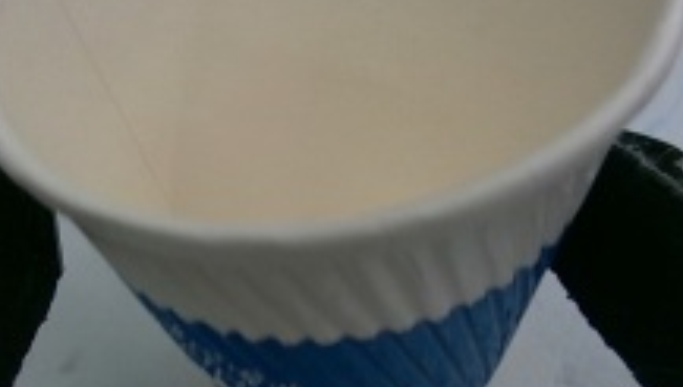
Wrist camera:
(1) Give me the direct distance from the cup at (341,344) to the spot at (218,4).
[a] 5.7 centimeters [b] 8.7 centimeters
Solution: a
(2) I'm trying to figure out if the spot at (165,338) or the cup at (341,344) is closer to the camera. Which?
[a] the spot at (165,338) [b] the cup at (341,344)
Solution: b
(3) Of the spot at (174,366) and the spot at (218,4), which one is farther from the camera?
[a] the spot at (174,366) [b] the spot at (218,4)
Solution: a
